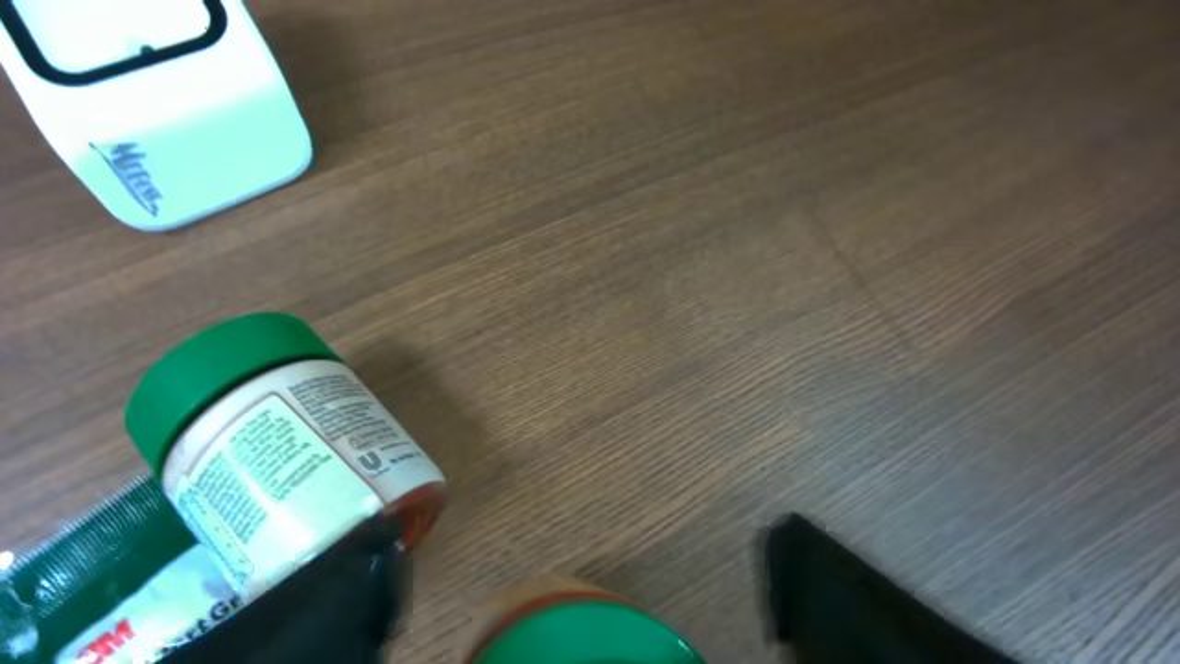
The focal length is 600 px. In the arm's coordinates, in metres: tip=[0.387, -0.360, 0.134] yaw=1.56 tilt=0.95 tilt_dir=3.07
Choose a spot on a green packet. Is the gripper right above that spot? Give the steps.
Green packet: at (117, 591)
Where the gripper would land: (552, 605)
Gap right in the image ≈ -0.144 m
Gap up in the image ≈ 0.000 m
Image right, in the arm's axes = (cos(yaw), sin(yaw)) = (cos(1.56), sin(1.56)) = (0.011, 1.000)
Image up, in the arm's axes = (-sin(yaw), cos(yaw)) = (-1.000, 0.011)
Move = gap right * image right + gap up * image up = -0.144 * (0.011, 1.000) + 0.000 * (-1.000, 0.011) = (-0.002, -0.144) m
Goal = tip + move = (0.387, -0.360) + (-0.002, -0.144) = (0.385, -0.504) m
Distance to move = sqrt((-0.002)^2 + (-0.144)^2) = 0.144 m
Lined up (within 0.02 m)? 0.144 >= 0.02, so no
